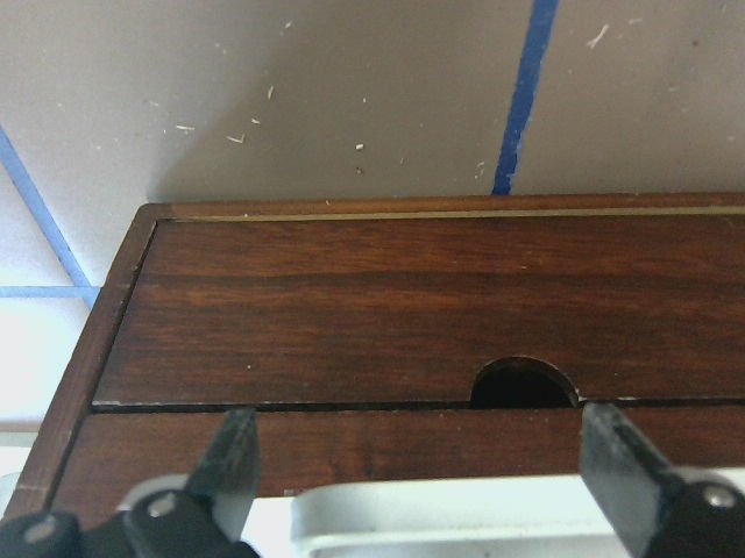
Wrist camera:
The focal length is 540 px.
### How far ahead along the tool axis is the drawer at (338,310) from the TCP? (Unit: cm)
Roughly 7.3cm ahead of the tips.

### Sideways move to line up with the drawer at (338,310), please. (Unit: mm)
It comes to 31mm left.

